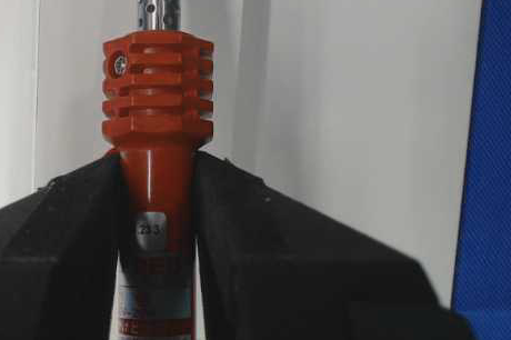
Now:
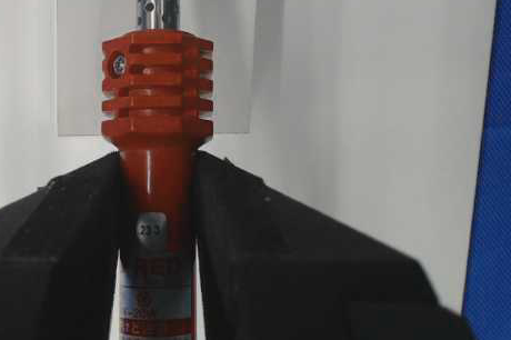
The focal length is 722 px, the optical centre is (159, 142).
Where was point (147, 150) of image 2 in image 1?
moved
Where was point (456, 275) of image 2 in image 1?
out of view
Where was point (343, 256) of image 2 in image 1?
on the gripper
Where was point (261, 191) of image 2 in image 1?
on the gripper
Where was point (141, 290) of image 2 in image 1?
moved
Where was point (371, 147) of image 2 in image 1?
out of view
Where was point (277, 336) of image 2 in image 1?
on the gripper
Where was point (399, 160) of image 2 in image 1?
out of view
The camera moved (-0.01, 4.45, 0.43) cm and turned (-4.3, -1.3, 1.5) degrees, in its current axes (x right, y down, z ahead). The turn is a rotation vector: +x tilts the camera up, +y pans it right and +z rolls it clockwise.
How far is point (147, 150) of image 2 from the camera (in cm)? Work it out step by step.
Same point in image 1: it moved, so can't triangulate
Depth by eye ≈ 14.9 cm
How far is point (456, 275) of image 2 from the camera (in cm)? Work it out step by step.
Same point in image 1: out of view, so can't triangulate
Depth by eye ≈ 25.4 cm
